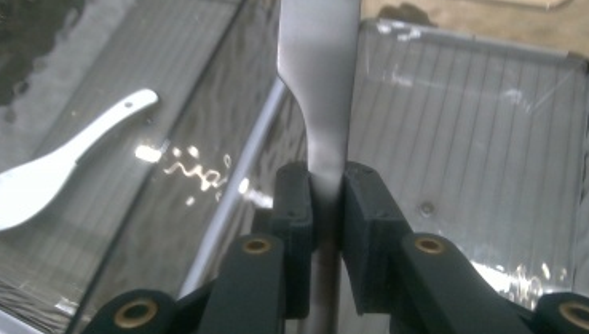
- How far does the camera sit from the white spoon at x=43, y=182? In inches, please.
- about 8.6 inches
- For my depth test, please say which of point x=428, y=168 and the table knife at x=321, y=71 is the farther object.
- point x=428, y=168
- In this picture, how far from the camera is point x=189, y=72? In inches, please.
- about 10.1 inches
